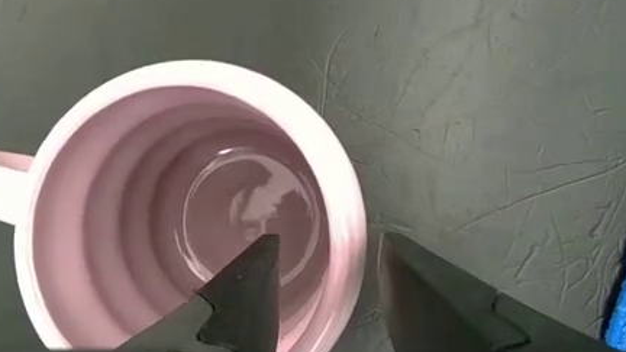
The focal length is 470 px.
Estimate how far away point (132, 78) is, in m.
0.112
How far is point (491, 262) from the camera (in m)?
0.200
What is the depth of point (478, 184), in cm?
20.2
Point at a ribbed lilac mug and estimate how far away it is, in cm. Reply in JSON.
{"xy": [189, 162], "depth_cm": 16.7}
